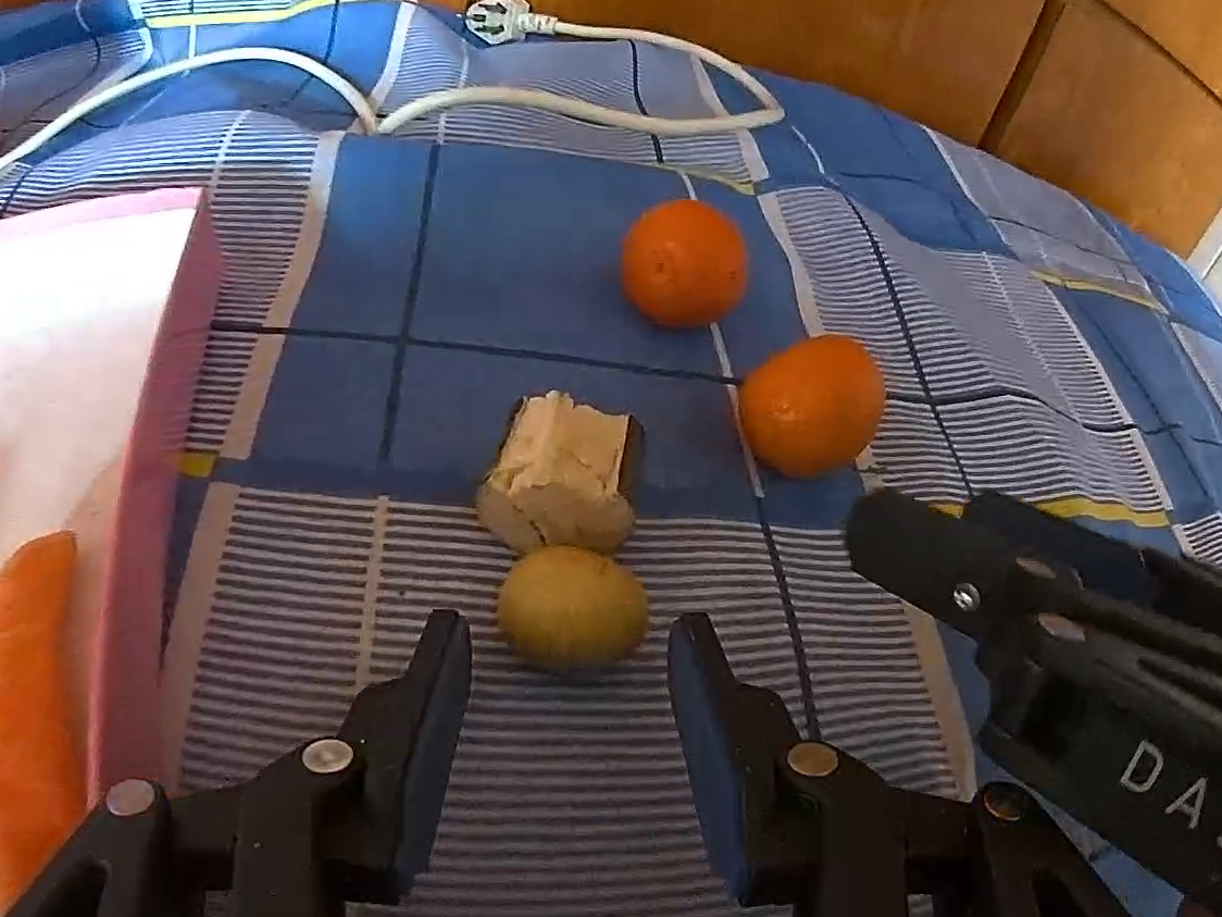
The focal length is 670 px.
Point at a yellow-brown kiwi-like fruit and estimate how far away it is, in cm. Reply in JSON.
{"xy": [573, 605], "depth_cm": 11.9}
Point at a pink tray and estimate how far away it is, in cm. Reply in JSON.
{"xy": [160, 393], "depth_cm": 12.2}
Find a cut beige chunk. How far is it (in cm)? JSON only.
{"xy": [562, 482], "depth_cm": 12.8}
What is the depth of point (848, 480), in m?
0.178
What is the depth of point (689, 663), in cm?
10.4
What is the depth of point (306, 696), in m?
0.116
